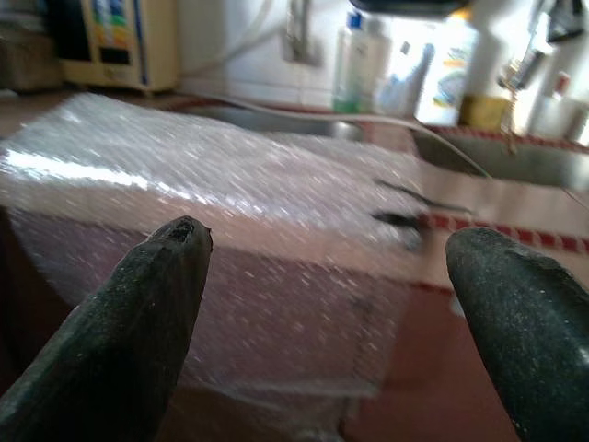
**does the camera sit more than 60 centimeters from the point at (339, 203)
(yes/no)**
no

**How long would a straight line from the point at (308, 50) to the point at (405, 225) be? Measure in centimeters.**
They're about 64.7 centimeters apart.

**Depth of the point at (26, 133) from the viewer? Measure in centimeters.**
45.3 centimeters from the camera.

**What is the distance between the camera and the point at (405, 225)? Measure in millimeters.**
Maybe 346 millimeters.

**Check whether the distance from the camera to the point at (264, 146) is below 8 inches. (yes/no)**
no

